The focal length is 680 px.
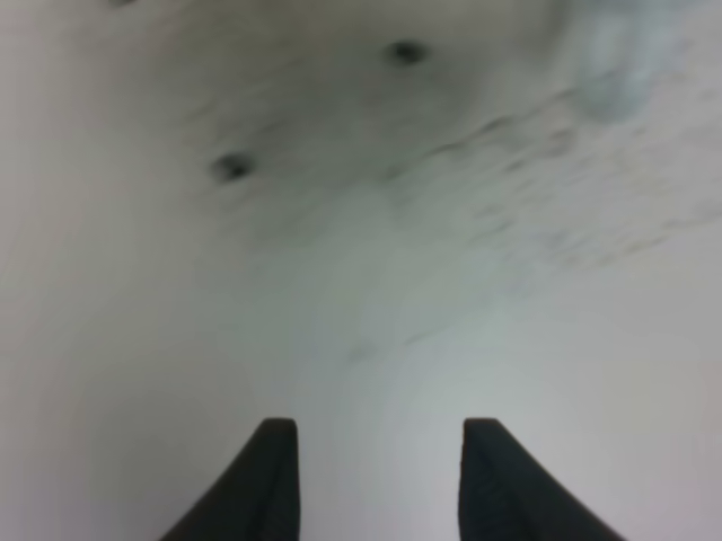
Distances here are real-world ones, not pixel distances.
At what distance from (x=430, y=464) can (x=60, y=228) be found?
15.4cm

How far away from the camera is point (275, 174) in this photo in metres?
0.233

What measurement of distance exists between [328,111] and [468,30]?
5.2 centimetres

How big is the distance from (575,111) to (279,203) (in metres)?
0.103

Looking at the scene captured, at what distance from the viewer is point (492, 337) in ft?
0.791

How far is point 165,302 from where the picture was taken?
0.792ft

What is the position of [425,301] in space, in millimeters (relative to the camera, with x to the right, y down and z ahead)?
(21, 9, 239)

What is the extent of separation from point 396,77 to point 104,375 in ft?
0.479

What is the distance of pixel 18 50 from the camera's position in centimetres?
22.7

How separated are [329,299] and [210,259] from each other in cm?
4.4

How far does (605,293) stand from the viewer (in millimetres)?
237

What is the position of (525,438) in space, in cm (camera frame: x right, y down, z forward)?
(5.7, 5.9, 24.7)

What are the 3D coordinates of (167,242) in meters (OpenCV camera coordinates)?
(-0.069, -0.011, 0.238)

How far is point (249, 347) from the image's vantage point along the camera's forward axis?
244 mm

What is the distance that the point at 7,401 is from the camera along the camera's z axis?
24.8 centimetres

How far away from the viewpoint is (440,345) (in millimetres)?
242

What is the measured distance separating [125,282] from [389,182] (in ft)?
0.323

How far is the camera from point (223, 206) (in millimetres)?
235
